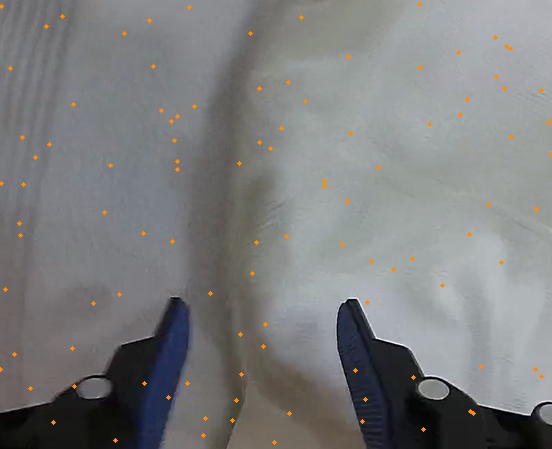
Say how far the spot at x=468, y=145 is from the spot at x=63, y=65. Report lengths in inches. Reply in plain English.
roughly 8.2 inches
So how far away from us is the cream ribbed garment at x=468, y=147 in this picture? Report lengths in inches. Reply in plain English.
Close to 7.5 inches.
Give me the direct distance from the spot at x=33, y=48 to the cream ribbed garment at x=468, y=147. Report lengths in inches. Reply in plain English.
roughly 9.0 inches
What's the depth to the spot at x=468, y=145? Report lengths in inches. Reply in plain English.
Its depth is about 7.4 inches.
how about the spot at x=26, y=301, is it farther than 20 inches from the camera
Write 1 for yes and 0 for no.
0
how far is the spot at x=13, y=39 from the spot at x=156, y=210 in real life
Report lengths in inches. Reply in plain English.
Just about 4.9 inches.
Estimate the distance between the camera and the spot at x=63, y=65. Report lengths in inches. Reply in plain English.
Close to 7.1 inches.
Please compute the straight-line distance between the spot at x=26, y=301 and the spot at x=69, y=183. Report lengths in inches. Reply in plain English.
2.9 inches
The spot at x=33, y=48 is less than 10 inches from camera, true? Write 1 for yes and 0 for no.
1
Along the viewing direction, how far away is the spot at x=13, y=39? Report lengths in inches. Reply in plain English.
It's about 6.8 inches away.
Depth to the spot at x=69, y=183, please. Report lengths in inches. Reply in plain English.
Close to 7.7 inches.
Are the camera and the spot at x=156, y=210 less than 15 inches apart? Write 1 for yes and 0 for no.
1
